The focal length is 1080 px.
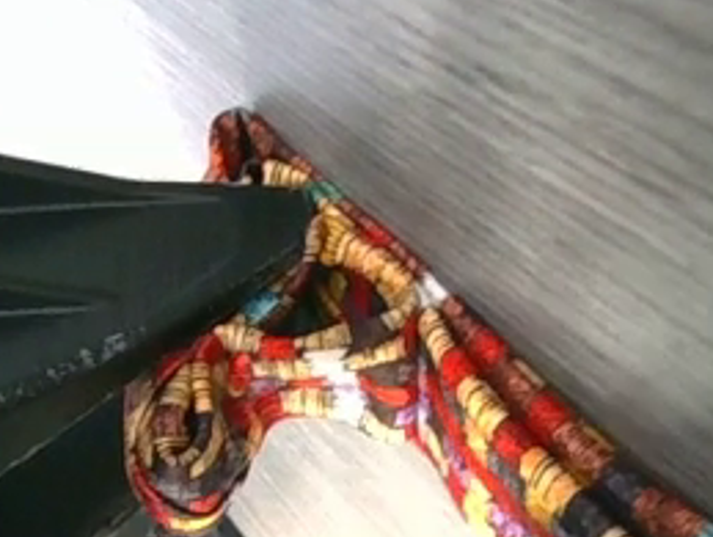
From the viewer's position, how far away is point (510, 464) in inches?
5.37

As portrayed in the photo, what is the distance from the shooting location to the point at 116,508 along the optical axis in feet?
0.566

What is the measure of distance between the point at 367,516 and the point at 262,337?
94 mm

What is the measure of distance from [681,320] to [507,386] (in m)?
0.034

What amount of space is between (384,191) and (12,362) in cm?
5.8

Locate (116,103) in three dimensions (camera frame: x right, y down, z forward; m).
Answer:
(-0.056, -0.038, 0.261)

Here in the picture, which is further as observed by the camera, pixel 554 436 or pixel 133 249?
pixel 133 249

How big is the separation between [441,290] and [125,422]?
0.197 ft

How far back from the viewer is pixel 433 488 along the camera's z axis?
0.645 feet

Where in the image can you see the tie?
(631,521)

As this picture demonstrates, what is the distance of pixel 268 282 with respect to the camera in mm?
165

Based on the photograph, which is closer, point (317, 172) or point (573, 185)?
point (573, 185)

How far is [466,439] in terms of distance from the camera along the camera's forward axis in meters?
0.148

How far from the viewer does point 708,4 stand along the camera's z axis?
0.091 m

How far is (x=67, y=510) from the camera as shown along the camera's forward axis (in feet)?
0.563

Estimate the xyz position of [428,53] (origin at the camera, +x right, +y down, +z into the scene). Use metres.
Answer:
(0.008, -0.025, 0.132)

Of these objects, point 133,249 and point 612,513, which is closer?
point 612,513

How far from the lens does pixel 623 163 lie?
0.109m
